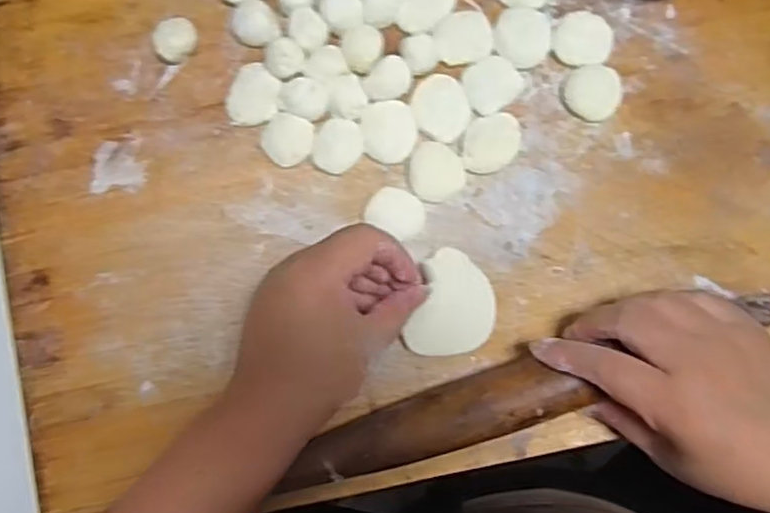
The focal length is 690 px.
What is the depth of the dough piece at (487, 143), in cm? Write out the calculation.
Opposite edges: (491, 114), (491, 174)
True span ≈ 3.4 cm
Apparent span = 174 - 114 = 60 px
Distance = focal length × true span / apparent span = 690 × 3.4 / 60 = 39.1 cm
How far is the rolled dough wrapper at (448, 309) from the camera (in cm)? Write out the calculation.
Opposite edges: (448, 247), (448, 357)
True span ≈ 6.3 cm
Apparent span = 357 - 247 = 110 px
Distance = focal length × true span / apparent span = 690 × 6.3 / 110 = 39.5 cm
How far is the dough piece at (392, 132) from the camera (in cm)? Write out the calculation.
Opposite edges: (388, 100), (388, 165)
True span ≈ 3.7 cm
Apparent span = 165 - 100 = 65 px
Distance = focal length × true span / apparent span = 690 × 3.7 / 65 = 39.3 cm
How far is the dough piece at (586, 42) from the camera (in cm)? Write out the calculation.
Opposite edges: (551, 39), (614, 39)
True span ≈ 3.6 cm
Apparent span = 614 - 551 = 63 px
Distance = focal length × true span / apparent span = 690 × 3.6 / 63 = 39.4 cm
